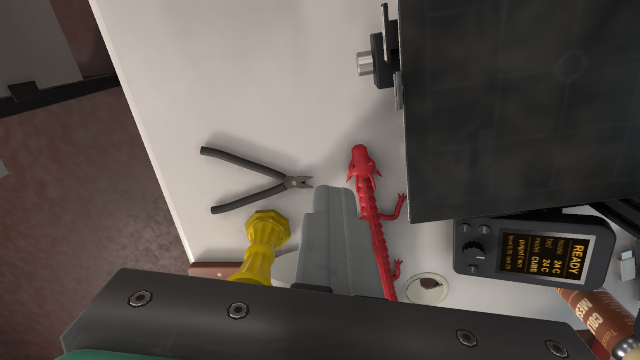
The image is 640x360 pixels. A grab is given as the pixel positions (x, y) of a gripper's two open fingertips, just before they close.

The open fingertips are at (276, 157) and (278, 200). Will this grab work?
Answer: Yes

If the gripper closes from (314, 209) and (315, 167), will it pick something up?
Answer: No

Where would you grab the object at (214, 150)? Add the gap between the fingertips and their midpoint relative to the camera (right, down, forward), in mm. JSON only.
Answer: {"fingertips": [[264, 156], [264, 204]], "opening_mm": 66, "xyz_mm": [-68, 2, 390]}

